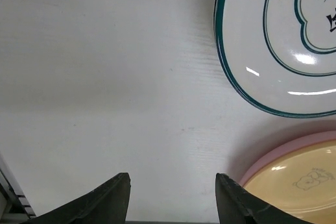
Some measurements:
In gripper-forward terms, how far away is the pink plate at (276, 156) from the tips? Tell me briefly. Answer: The approach-axis offset between the TCP and the pink plate at (276, 156) is 0.081 m.
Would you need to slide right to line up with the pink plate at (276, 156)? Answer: Yes
